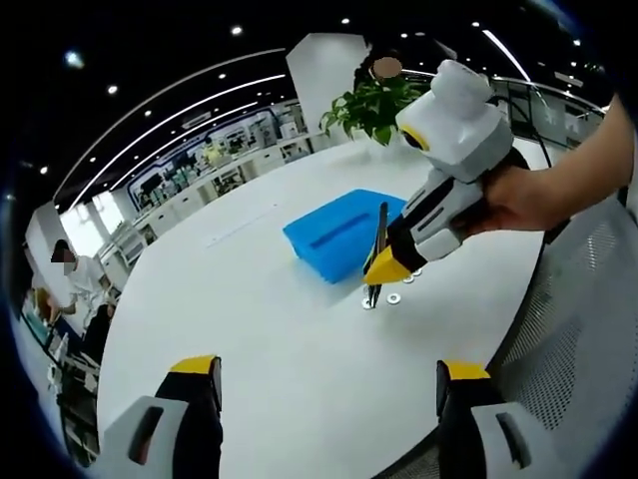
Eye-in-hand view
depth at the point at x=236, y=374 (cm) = 20
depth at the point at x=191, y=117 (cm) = 363
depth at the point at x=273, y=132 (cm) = 294
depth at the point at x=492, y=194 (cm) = 11
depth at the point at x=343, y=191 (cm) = 54
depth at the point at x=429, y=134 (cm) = 11
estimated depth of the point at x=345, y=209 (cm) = 38
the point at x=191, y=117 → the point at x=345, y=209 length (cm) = 528
